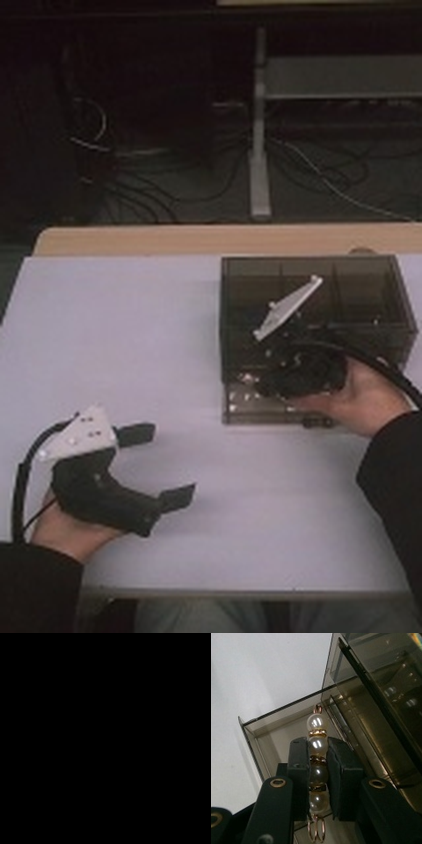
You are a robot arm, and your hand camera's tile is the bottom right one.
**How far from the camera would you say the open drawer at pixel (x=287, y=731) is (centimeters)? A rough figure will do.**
15 cm from the camera.

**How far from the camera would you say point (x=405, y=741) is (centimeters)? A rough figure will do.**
8 cm from the camera.

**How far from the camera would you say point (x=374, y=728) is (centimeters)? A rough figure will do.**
10 cm from the camera.

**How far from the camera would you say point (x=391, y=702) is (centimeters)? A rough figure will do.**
8 cm from the camera.

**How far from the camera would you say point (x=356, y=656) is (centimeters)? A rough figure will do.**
9 cm from the camera.

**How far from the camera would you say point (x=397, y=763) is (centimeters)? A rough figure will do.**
10 cm from the camera.

